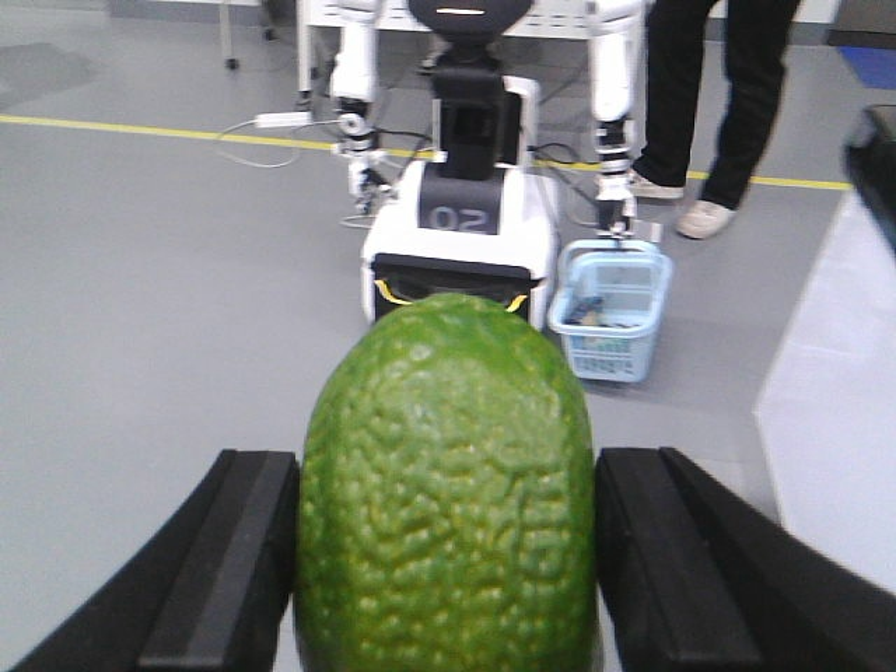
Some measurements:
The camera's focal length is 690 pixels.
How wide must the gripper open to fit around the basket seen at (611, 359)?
That'd be about 25.8 cm.
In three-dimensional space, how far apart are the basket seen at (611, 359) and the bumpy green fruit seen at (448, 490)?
Approximately 154.9 cm.
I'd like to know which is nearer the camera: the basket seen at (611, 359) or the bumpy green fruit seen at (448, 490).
I'd say the bumpy green fruit.
